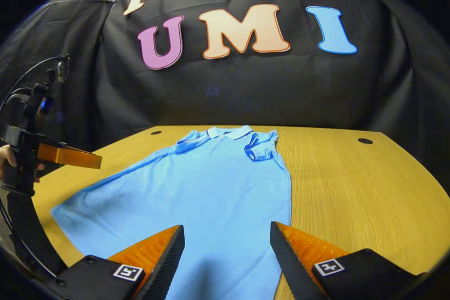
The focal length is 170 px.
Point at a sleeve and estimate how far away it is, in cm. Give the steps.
Position in the image: (260, 148)
Endpoints: (245, 148), (274, 144)
Apparent span = √((274 − 245)² + (148 − 144)²) = 29 px
Physical span ≈ 7.8 cm
Distance from the camera = focal length × physical span ÷ apparent span = 170 × 7.8 ÷ 29 = 45.7 cm
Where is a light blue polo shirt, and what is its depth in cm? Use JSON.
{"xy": [210, 184], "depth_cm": 31.9}
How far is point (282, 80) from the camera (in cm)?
59.3
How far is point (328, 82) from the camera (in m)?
0.530
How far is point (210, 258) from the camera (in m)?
0.166
